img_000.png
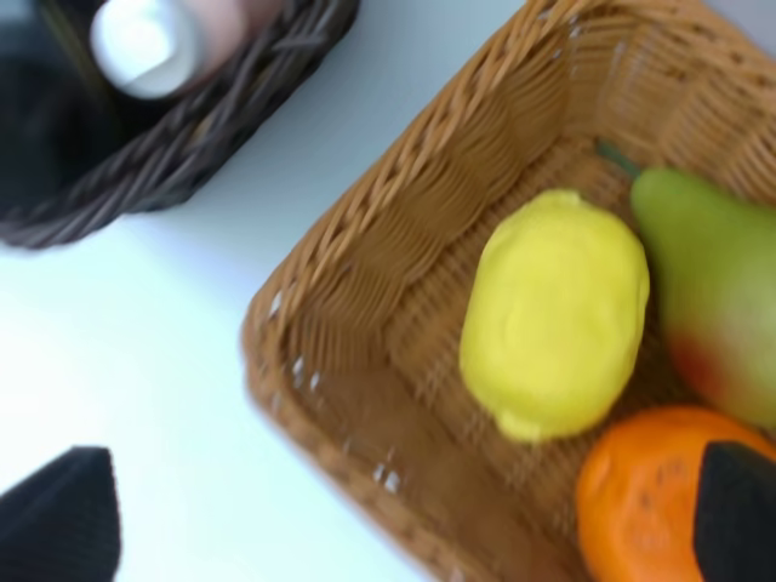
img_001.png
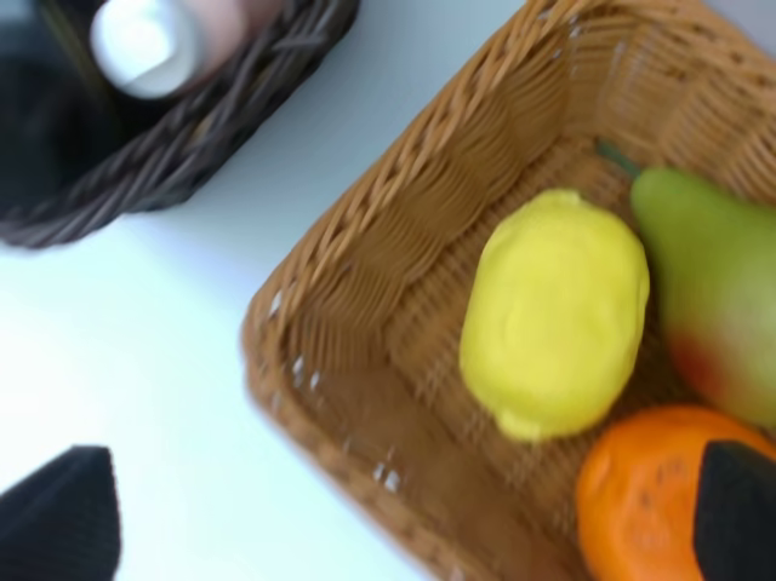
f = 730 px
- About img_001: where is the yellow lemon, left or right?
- right
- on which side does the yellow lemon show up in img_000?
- right
